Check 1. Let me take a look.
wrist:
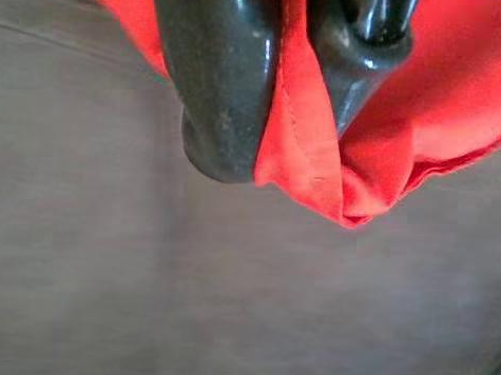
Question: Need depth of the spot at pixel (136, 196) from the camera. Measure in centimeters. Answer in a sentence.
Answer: From where the picture was taken, the spot at pixel (136, 196) is about 38.5 centimeters away.

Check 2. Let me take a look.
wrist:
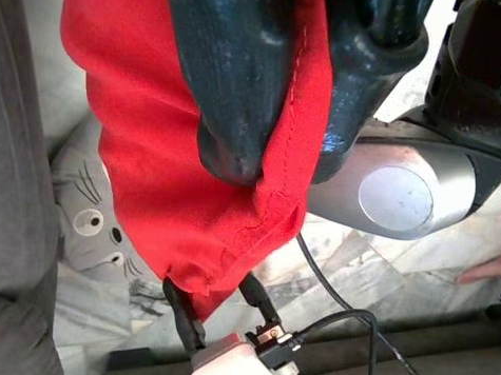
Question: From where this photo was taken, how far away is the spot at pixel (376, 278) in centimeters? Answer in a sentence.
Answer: From the lens, the spot at pixel (376, 278) is about 145.7 centimeters away.

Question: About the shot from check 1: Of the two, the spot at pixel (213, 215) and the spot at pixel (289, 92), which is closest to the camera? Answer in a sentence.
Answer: Of the spot at pixel (289, 92) and the spot at pixel (213, 215), the one nearer the lens is the spot at pixel (289, 92).

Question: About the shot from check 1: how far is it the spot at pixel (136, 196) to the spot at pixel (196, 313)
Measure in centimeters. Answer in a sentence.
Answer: The spot at pixel (196, 313) lies at a distance from the spot at pixel (136, 196) of about 15.5 centimeters.

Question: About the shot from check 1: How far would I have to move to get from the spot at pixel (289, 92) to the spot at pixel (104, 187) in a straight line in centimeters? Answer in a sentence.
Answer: The Euclidean distance from the spot at pixel (289, 92) to the spot at pixel (104, 187) measures 34.5 centimeters.

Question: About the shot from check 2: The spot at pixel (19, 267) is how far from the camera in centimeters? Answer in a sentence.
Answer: Relative to the camera, the spot at pixel (19, 267) sits at a depth of 54.5 centimeters.

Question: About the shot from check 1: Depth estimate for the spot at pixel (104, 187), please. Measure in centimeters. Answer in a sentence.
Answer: The distance from the camera to the spot at pixel (104, 187) is 37.5 centimeters.

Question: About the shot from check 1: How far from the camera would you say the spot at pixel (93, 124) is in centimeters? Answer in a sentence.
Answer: The depth at the spot at pixel (93, 124) is 35.6 centimeters.

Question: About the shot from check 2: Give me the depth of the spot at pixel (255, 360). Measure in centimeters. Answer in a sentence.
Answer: The depth at the spot at pixel (255, 360) is 26.6 centimeters.

